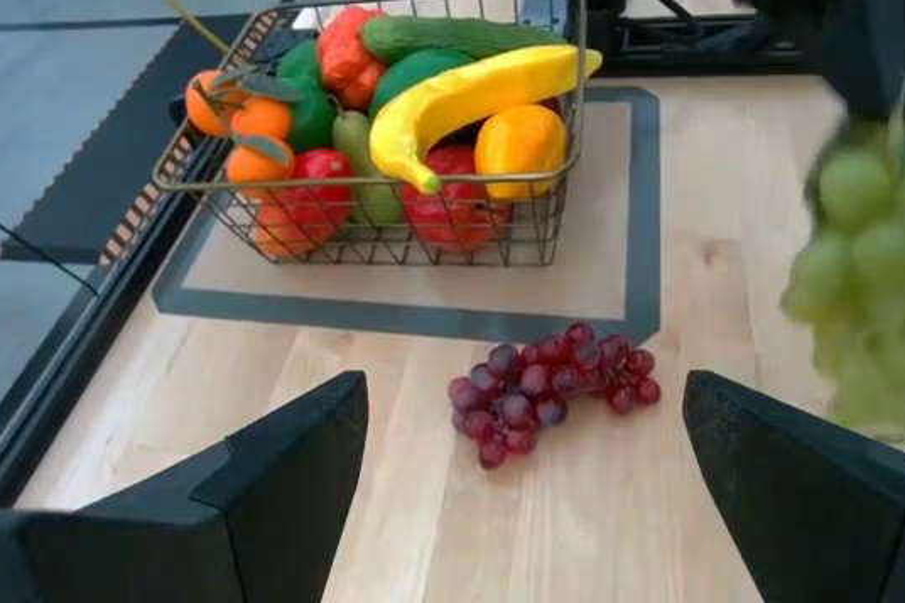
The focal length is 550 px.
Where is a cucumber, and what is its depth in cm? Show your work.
Location: (397, 36)
Edges: (363, 40), (564, 40)
Span in the image = 564 - 363 = 201 px
True span ≈ 14.8 cm
Depth = focal length * true span / span in the image = 550 * 14.8 / 201 = 40.5 cm
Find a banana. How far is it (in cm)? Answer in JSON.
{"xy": [529, 73], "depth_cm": 36.2}
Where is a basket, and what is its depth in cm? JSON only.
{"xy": [483, 232], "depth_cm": 40.2}
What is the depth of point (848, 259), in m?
0.16
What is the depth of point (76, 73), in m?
2.49
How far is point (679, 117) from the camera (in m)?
0.49
